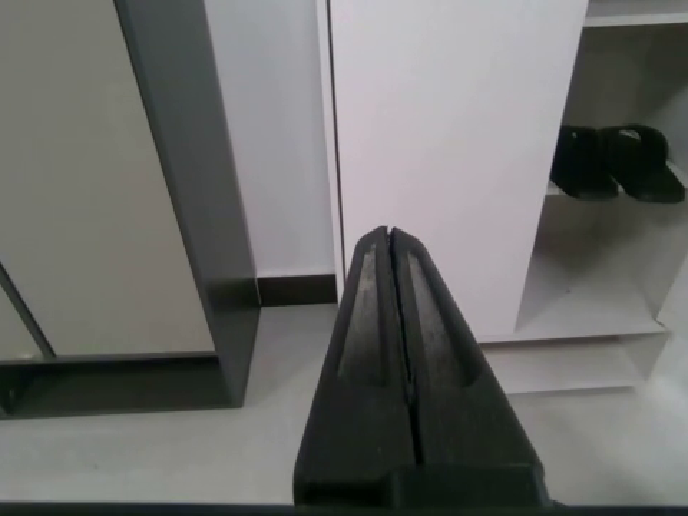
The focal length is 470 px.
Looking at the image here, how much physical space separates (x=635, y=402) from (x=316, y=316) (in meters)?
0.523

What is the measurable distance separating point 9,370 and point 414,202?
653 mm

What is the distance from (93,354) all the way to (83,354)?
1.3cm

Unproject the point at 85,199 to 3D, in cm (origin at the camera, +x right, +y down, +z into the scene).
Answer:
(-27.4, -6.1, 50.3)

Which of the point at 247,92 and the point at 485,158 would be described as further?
the point at 247,92

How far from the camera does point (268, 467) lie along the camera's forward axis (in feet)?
2.107

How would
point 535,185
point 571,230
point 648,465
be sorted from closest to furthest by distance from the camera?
point 535,185, point 648,465, point 571,230

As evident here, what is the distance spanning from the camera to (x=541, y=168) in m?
0.492

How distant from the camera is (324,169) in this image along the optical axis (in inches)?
29.85

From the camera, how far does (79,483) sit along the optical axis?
0.641 meters

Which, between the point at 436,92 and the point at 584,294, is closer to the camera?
the point at 436,92

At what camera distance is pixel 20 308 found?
0.591 meters

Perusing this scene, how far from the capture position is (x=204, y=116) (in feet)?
1.980

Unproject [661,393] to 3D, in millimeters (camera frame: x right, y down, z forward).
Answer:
(472, 202, 697)

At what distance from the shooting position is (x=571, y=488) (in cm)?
60.2

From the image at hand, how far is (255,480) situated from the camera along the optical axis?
63.0 cm

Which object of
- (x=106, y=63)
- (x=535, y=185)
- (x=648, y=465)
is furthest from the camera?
(x=648, y=465)

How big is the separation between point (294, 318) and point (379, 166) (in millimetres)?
453

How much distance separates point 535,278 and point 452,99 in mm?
377

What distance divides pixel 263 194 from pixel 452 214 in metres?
0.371

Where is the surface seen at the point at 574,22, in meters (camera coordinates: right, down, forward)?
(0.200, -0.206, 0.414)

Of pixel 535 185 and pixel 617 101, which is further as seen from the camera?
pixel 617 101

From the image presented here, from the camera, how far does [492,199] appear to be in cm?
51.2
